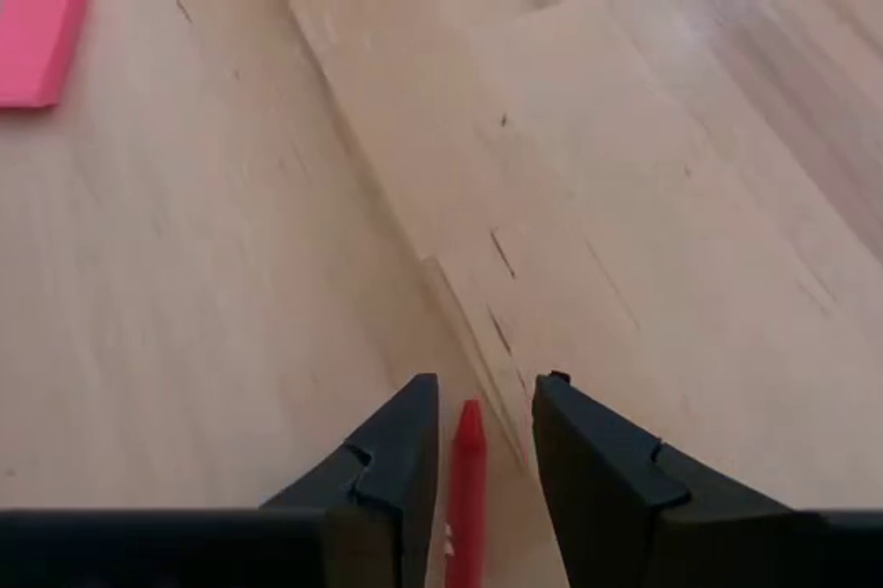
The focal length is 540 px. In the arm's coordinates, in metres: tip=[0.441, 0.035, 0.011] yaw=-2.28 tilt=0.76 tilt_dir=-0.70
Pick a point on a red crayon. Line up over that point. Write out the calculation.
Red crayon: at (462, 483)
Going straight down, the gripper lands at: (486, 414)
Error right in the picture ≈ -0.006 m
Error up in the picture ≈ -0.016 m
Picture right, in the arm's axes = (cos(yaw), sin(yaw)) = (cos(-2.28), sin(-2.28)) = (-0.651, -0.759)
Picture up, in the arm's axes = (-sin(yaw), cos(yaw)) = (0.759, -0.651)
Move = error right × picture right + error up × picture up = -0.006 × (-0.651, -0.759) + (-0.016) × (0.759, -0.651) = (-0.008, 0.015) m
Target = tip + move = (0.441, 0.035) + (-0.008, 0.015) = (0.433, 0.050) m
Length of the move = √((-0.008)² + 0.015²) = 0.017 m
Lined up already (within 0.02 m)? 0.017 < 0.02, so yes
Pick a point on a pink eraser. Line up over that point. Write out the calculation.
Pink eraser: at (25, 49)
Going straight down, the gripper lands at: (486, 414)
Error right in the picture ≈ -0.131 m
Error up in the picture ≈ 0.104 m
Picture right, in the arm's axes = (cos(yaw), sin(yaw)) = (cos(-2.28), sin(-2.28)) = (-0.651, -0.759)
Picture up, in the arm's axes = (-sin(yaw), cos(yaw)) = (0.759, -0.651)
Move = error right × picture right + error up × picture up = -0.131 × (-0.651, -0.759) + 0.104 × (0.759, -0.651) = (0.164, 0.032) m
Target = tip + move = (0.441, 0.035) + (0.164, 0.032) = (0.605, 0.067) m
Length of the move = √(0.164² + 0.032²) = 0.167 m
Lined up already (within 0.02 m)? 0.167 ≥ 0.02, so no
